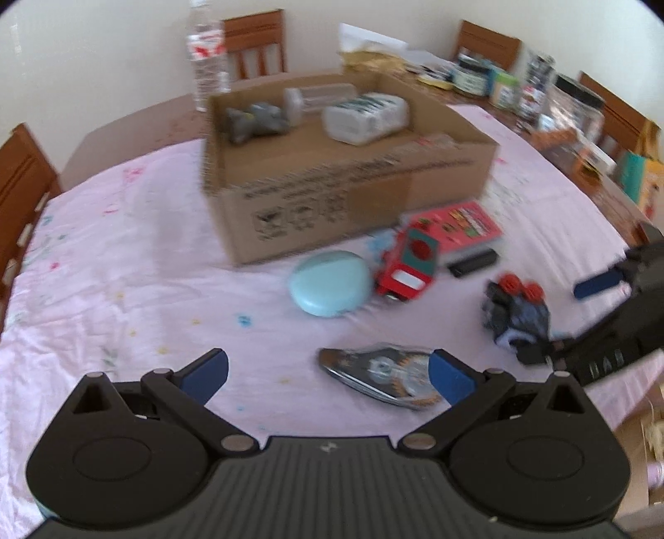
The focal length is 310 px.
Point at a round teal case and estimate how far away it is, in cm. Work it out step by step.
Pixel: (330, 283)
Opposite edges: (293, 299), (368, 268)
Span in pixels = √((368 - 293)² + (299 - 268)²) = 81 px
Actual span ≈ 5.7 cm
Distance from the camera = focal length · actual span / span in pixels = 310 · 5.7 / 81 = 21.8 cm
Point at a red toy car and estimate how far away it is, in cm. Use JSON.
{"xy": [406, 274], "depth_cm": 18.5}
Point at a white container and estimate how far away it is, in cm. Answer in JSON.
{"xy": [367, 118], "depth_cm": 29.4}
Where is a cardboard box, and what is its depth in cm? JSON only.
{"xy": [301, 190], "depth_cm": 20.2}
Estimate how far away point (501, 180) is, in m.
0.323
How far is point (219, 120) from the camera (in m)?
0.350
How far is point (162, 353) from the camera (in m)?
0.194
